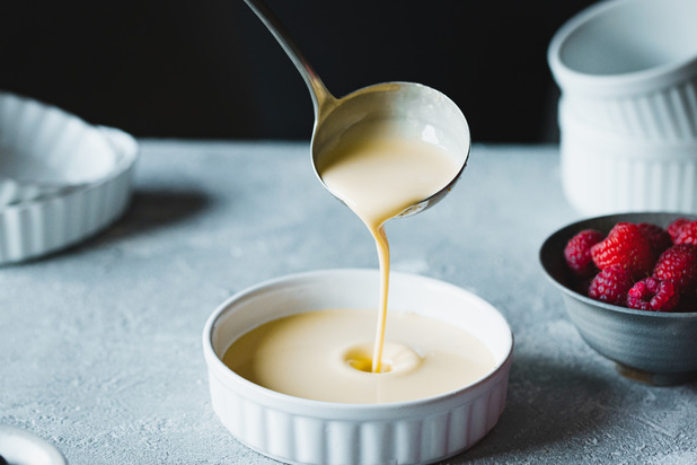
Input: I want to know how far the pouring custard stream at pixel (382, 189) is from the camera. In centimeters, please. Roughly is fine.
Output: 62 centimeters
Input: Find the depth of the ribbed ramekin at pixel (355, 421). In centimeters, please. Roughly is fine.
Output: 55 centimeters
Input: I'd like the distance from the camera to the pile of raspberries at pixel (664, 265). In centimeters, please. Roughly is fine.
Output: 61 centimeters
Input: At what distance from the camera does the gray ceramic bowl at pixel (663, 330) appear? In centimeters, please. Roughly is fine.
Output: 60 centimeters
